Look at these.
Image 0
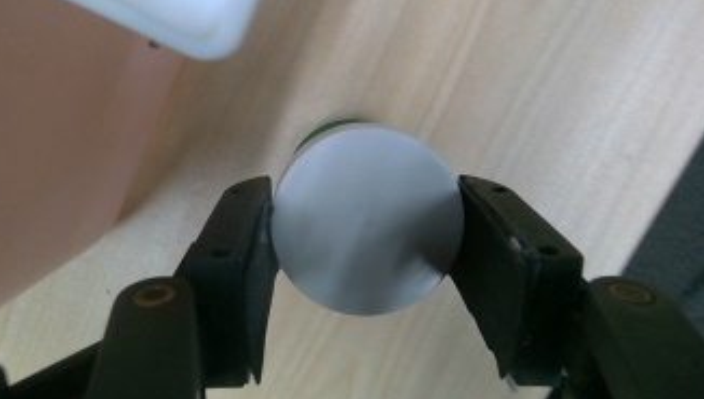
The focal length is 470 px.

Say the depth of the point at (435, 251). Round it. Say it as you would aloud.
ten centimetres
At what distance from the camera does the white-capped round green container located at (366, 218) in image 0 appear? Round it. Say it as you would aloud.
nine centimetres
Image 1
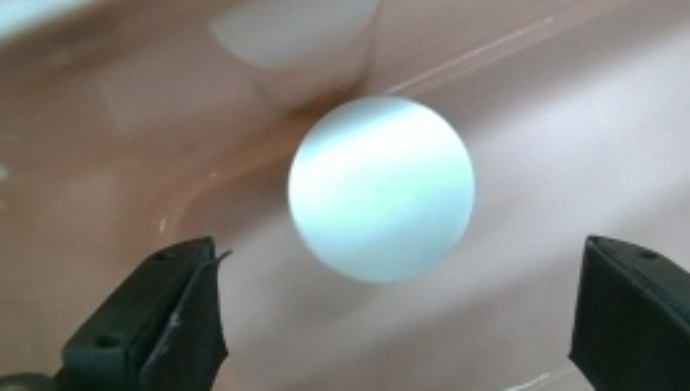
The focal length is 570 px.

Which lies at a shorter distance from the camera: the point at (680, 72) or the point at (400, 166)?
the point at (400, 166)
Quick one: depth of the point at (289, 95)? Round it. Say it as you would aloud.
fifteen centimetres
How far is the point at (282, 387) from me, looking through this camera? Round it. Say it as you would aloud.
eighteen centimetres
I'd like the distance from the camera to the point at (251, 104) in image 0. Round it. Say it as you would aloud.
fifteen centimetres
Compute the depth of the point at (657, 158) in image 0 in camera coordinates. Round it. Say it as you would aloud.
seventeen centimetres
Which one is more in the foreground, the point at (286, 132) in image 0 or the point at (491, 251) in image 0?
the point at (491, 251) in image 0
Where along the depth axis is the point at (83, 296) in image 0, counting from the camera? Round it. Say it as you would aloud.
sixteen centimetres
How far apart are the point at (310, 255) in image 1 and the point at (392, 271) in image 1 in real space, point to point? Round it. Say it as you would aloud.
six centimetres
